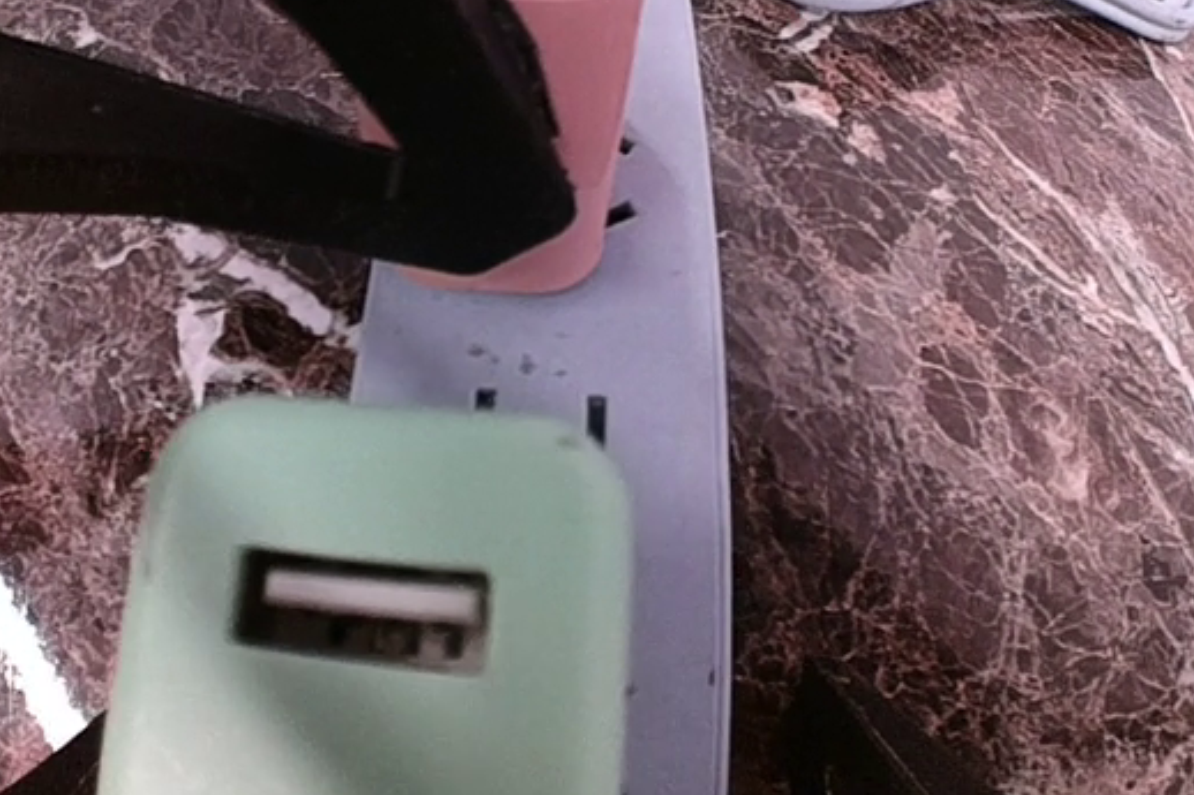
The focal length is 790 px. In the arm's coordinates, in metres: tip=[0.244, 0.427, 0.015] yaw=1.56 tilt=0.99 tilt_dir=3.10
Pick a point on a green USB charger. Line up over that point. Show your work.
Green USB charger: pixel (376, 621)
Going straight down, the gripper lands at: (510, 707)
Offset right in the image ≈ -0.011 m
Offset up in the image ≈ 0.004 m
Image right, in the arm's axes = (cos(yaw), sin(yaw)) = (cos(1.56), sin(1.56)) = (0.011, 1.000)
Image up, in the arm's axes = (-sin(yaw), cos(yaw)) = (-1.000, 0.011)
Move = offset right · image right + offset up · image up = -0.011 · (0.011, 1.000) + 0.004 · (-1.000, 0.011) = (-0.004, -0.011) m
Target = tip + move = (0.244, 0.427) + (-0.004, -0.011) = (0.240, 0.416) m
Distance to move = √((-0.004)² + (-0.011)²) = 0.012 m
Already lined up (within 0.02 m)? 0.012 < 0.02, so yes
